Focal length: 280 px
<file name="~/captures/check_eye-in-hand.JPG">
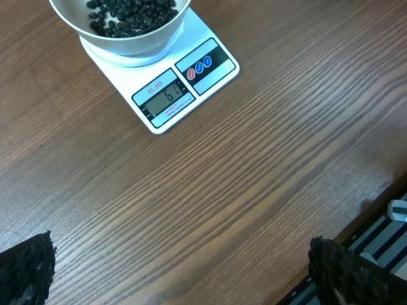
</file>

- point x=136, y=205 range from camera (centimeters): 35
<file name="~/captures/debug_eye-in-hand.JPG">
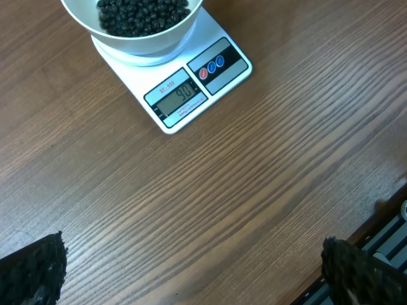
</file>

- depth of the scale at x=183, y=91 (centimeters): 36
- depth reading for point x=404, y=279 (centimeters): 7
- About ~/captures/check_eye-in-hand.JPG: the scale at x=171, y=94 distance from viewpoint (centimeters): 36
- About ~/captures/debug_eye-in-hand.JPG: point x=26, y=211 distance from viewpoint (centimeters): 35
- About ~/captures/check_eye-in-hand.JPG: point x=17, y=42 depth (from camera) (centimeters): 38
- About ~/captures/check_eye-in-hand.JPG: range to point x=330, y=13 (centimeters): 42
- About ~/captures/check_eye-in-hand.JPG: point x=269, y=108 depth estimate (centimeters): 39
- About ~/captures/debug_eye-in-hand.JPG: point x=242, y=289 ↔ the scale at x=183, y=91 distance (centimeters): 26
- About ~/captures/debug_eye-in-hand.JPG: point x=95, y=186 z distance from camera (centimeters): 36
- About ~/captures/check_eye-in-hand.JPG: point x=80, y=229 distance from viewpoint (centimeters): 34
